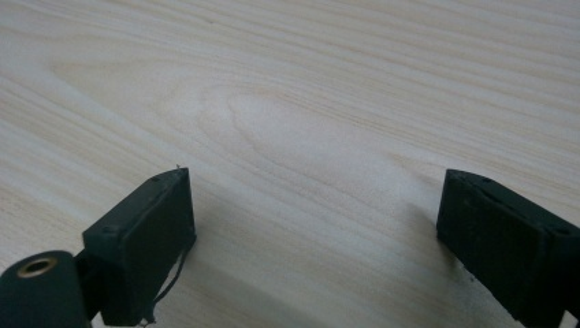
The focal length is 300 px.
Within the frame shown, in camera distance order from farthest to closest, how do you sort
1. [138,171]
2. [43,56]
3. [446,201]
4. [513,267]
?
1. [43,56]
2. [138,171]
3. [446,201]
4. [513,267]

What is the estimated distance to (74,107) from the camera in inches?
5.02

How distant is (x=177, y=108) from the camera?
0.127 m

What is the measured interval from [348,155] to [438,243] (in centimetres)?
4.4

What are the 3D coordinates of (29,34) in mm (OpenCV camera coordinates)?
(-131, -65, 149)

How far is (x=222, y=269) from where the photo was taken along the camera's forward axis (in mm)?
96

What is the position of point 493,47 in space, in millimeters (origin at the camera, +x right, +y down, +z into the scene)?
(101, -58, 146)

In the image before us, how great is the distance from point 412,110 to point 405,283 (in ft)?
0.234

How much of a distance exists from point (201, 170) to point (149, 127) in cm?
3.1

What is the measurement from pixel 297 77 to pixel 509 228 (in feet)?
0.328

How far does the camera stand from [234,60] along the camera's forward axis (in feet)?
0.462

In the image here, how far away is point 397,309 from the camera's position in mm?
91

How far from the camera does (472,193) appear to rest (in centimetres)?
7.5

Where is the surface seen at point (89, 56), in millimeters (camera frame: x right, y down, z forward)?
(-96, -52, 142)

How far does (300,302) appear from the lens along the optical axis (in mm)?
92

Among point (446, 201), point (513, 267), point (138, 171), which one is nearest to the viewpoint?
point (513, 267)

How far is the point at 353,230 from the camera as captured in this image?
10.3 centimetres

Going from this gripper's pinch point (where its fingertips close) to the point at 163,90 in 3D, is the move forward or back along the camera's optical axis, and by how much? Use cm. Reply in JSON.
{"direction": "forward", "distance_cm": 2.0}

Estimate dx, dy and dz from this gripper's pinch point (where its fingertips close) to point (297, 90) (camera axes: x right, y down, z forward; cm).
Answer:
(-0.5, -3.9, 2.0)

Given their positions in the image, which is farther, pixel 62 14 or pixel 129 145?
pixel 62 14

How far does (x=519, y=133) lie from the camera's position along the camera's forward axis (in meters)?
0.122

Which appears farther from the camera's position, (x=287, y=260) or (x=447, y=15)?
(x=447, y=15)

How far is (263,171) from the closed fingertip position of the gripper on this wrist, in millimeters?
19

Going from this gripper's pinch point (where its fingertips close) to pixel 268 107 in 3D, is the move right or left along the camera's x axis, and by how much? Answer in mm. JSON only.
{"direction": "left", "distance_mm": 18}

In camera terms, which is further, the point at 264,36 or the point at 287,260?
the point at 264,36

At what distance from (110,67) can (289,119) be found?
9.0 centimetres

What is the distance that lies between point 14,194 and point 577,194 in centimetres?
20.7
